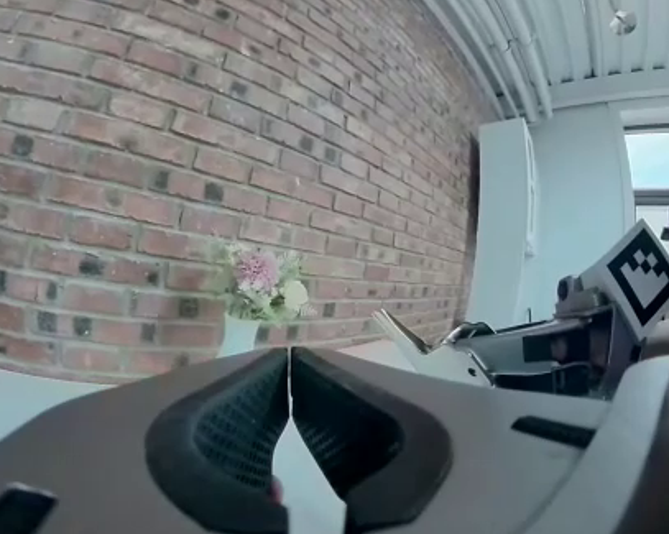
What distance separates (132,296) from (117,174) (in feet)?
0.740

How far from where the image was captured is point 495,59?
4.409 ft

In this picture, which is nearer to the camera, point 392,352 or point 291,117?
point 291,117

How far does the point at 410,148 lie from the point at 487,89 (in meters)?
1.652

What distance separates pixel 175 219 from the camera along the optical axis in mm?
398

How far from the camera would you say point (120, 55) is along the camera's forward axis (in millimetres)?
250

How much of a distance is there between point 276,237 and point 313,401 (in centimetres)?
49.8

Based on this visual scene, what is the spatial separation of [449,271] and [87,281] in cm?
138.4

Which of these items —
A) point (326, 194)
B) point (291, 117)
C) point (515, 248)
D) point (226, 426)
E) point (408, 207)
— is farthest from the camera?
point (515, 248)

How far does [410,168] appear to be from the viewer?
0.899 metres

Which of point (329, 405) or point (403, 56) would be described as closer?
point (329, 405)

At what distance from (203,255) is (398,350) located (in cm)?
64.2

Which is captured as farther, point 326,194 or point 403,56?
point 403,56

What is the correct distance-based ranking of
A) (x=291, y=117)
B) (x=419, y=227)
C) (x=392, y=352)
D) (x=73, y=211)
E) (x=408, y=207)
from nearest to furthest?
(x=73, y=211), (x=291, y=117), (x=392, y=352), (x=408, y=207), (x=419, y=227)

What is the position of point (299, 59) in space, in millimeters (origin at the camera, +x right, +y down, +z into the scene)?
(-71, -539, 513)

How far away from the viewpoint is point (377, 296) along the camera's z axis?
2.806 ft

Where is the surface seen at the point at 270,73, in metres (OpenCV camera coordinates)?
(-0.137, -0.458, 0.467)

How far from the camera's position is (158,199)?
37.0 centimetres

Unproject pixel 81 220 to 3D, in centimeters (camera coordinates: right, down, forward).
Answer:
(-42.1, -6.2, 28.4)

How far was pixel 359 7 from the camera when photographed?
0.629 m

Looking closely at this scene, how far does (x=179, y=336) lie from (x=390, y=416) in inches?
19.95

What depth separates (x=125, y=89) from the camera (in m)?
0.279

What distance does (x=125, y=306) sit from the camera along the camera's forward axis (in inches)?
14.24
